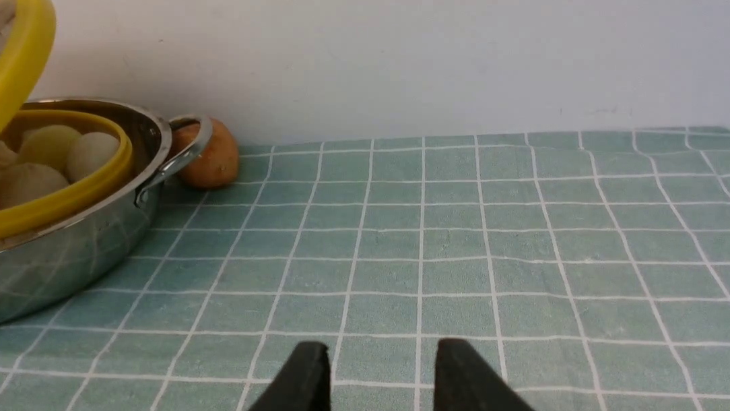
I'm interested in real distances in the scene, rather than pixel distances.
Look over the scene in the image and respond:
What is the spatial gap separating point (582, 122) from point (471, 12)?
145mm

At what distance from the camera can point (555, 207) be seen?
18.35 inches

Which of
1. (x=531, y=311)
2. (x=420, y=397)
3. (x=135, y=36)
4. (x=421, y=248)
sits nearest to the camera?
(x=420, y=397)

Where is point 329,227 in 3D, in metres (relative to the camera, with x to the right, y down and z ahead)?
(-0.028, 0.017, 0.474)

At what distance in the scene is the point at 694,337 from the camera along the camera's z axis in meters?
0.34

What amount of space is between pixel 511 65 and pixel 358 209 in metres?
0.19

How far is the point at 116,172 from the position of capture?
16.74 inches

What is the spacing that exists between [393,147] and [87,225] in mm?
287

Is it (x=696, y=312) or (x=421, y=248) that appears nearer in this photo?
(x=696, y=312)

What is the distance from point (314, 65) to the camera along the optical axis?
55.9cm

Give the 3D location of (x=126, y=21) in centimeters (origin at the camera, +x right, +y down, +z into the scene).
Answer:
(-21.4, -16.5, 55.6)

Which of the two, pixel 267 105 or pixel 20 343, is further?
pixel 267 105

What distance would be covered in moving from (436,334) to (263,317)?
0.359 feet

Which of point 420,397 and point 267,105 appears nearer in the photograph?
point 420,397

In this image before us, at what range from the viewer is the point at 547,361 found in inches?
13.06

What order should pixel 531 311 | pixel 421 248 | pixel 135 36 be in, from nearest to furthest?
pixel 531 311 < pixel 421 248 < pixel 135 36

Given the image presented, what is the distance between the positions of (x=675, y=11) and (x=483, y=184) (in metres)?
0.21

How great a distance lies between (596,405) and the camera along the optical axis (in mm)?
302

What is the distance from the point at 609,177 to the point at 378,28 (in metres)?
0.23

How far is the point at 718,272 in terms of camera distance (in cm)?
38.3

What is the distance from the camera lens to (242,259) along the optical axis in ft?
1.45

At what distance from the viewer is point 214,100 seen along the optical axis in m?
0.59

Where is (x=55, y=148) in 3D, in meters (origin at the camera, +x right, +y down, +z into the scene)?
(-0.236, -0.043, 0.468)
